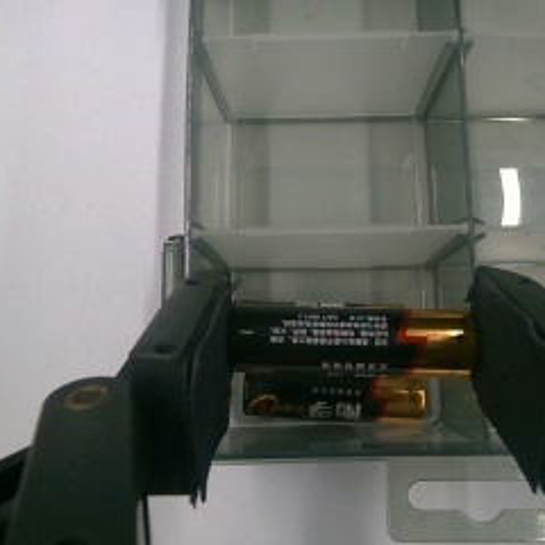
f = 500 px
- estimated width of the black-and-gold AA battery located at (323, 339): 0.012 metres.
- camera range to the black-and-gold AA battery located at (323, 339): 0.084 metres.
